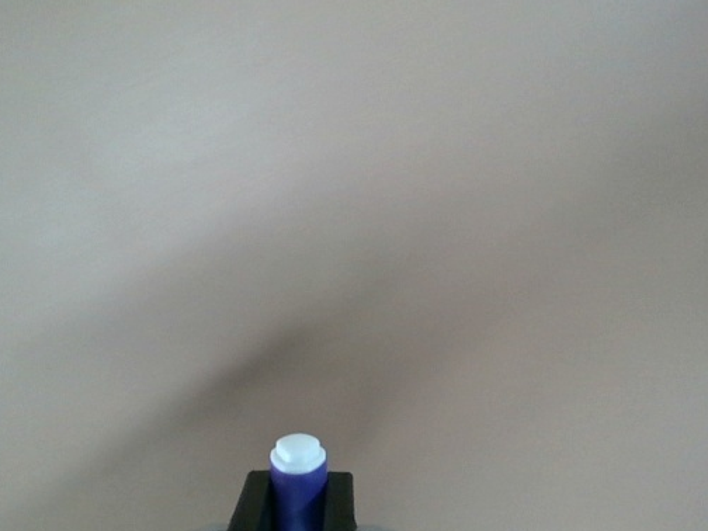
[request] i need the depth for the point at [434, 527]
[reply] approx. 0.348 meters
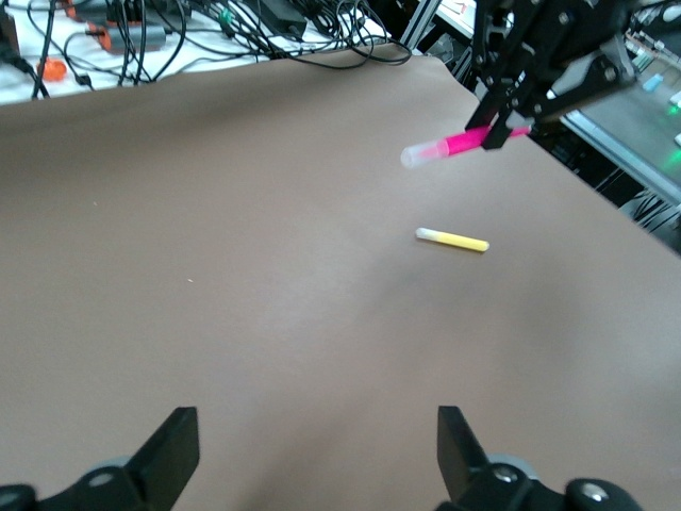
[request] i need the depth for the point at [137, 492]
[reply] approx. 0.103 meters
